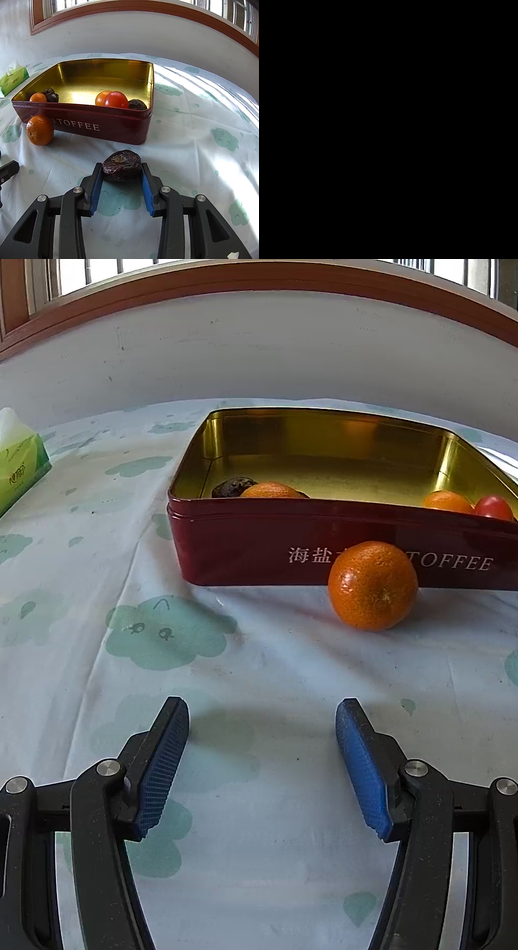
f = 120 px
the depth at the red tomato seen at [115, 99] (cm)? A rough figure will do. 13 cm.
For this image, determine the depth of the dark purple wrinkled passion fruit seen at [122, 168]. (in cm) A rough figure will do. 10 cm.
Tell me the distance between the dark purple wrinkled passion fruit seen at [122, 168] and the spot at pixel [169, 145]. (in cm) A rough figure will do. 8 cm.
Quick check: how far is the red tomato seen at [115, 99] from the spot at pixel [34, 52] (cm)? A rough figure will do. 100 cm.
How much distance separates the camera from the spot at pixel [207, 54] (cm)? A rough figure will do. 43 cm.
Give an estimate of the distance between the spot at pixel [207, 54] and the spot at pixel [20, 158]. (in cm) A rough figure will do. 74 cm.
